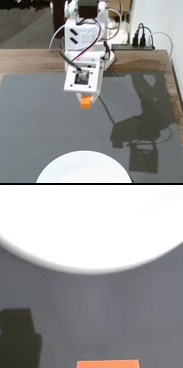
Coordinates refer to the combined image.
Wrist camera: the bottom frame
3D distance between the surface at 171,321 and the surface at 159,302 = 1.6 cm
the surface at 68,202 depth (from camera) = 20.1 cm
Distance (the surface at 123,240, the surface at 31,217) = 6.2 cm
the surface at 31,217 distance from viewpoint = 19.5 cm
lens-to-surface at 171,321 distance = 19.2 cm
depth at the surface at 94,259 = 18.3 cm
